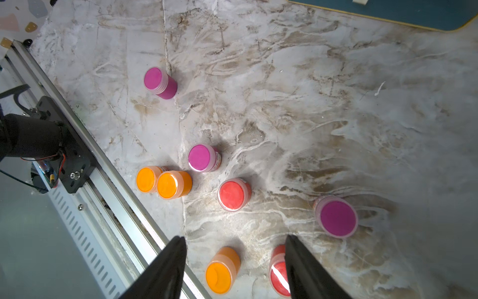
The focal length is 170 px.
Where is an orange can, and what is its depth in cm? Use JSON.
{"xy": [223, 268], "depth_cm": 17.9}
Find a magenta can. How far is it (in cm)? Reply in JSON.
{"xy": [160, 83], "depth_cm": 22.9}
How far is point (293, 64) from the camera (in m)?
0.21
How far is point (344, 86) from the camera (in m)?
0.20
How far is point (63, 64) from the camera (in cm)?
34.3
